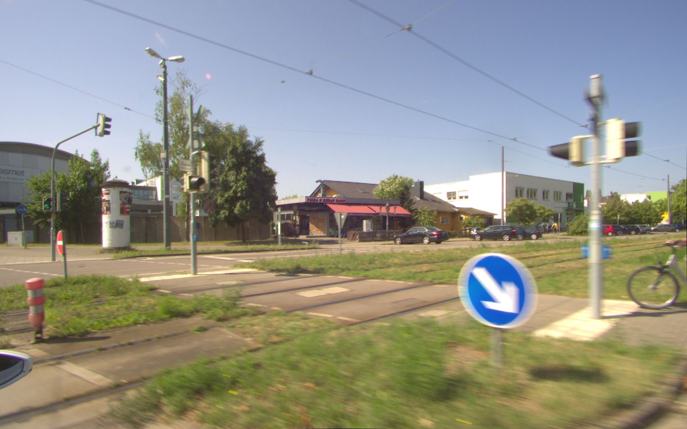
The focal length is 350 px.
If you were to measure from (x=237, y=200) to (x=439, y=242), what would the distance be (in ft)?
55.2

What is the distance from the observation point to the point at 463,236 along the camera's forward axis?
4083cm

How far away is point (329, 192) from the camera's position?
50357 mm

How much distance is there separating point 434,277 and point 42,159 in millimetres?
44411

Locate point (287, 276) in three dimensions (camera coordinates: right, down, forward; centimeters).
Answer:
(-167, 157, 1033)

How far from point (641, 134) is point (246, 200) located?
25645mm

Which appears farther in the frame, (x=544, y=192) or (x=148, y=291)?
(x=544, y=192)

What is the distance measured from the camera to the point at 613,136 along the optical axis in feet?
17.4

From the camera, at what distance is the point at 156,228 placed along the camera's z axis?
32.2 metres

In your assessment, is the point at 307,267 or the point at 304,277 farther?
the point at 307,267

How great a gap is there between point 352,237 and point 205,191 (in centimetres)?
2312

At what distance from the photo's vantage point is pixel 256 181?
28161 mm

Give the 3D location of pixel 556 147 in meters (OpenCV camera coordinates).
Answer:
(3.50, -1.17, 5.79)

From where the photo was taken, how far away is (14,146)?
35.1 metres

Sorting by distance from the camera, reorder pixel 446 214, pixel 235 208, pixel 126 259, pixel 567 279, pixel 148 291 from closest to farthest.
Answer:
pixel 148 291 < pixel 567 279 < pixel 126 259 < pixel 235 208 < pixel 446 214

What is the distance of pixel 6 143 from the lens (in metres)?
34.6

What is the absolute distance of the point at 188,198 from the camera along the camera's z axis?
2979cm

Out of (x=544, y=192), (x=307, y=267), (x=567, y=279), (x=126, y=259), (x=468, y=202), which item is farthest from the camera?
(x=544, y=192)

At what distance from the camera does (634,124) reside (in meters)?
5.12

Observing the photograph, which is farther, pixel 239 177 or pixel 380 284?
pixel 239 177

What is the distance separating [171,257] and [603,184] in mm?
16633

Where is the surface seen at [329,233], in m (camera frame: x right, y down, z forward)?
(-1.52, 1.25, 36.26)

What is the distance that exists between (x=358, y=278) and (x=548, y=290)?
15.4ft
